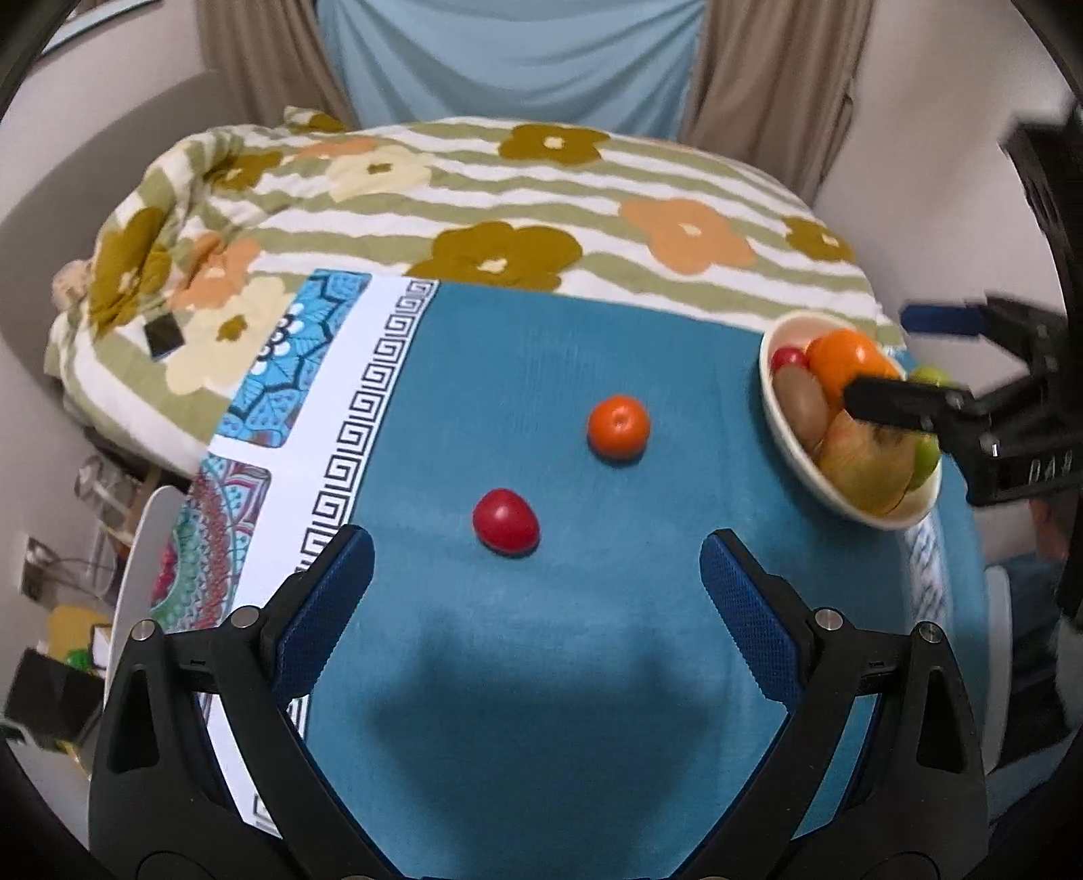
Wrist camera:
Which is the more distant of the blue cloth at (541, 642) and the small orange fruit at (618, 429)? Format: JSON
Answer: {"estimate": "small orange fruit"}
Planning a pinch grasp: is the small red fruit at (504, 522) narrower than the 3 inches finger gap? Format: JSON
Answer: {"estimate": true}
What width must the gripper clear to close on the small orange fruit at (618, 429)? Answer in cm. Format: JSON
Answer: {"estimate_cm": 3.7}
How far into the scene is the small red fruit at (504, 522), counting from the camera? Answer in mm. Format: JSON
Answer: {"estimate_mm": 203}
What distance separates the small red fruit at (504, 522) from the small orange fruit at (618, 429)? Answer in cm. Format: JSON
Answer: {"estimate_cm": 8.2}
